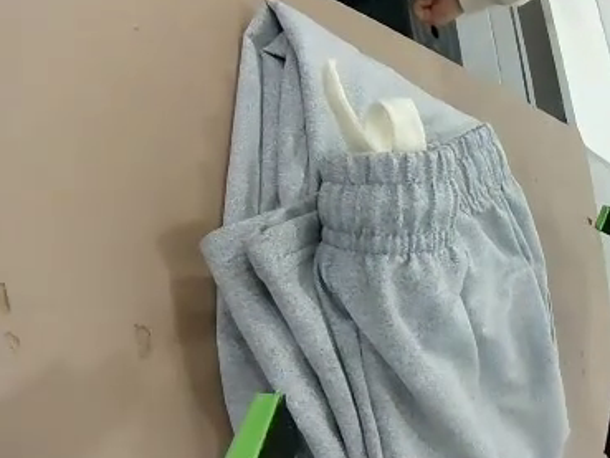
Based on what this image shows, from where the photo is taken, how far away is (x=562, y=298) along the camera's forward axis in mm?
619

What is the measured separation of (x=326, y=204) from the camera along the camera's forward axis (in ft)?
0.812

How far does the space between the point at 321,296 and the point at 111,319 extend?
0.296 ft

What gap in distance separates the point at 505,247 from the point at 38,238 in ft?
0.834

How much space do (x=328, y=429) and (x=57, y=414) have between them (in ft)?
0.351

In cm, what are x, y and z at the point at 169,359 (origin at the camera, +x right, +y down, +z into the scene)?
(-5.0, 4.8, 21.3)

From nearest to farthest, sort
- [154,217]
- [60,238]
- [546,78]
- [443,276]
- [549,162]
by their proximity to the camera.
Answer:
[60,238], [154,217], [443,276], [549,162], [546,78]

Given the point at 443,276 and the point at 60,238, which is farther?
the point at 443,276

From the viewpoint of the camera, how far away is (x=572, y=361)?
0.617 meters

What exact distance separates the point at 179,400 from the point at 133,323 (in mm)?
34

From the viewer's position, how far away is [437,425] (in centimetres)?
23.9

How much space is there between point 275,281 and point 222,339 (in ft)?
0.104

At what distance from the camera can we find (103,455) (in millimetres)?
184

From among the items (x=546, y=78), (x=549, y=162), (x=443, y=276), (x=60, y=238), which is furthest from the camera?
(x=546, y=78)

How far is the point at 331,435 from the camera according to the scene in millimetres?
231

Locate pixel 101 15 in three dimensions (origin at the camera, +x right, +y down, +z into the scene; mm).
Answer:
(-80, -80, 212)

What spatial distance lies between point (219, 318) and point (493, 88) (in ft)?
1.402

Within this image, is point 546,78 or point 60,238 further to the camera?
point 546,78

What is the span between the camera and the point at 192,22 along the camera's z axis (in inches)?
9.81

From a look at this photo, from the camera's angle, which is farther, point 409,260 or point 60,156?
point 409,260

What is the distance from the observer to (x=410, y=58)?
42.5 centimetres

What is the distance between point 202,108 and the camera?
24.7cm

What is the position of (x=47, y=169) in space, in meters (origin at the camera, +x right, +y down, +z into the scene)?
(-0.087, -0.019, 0.188)
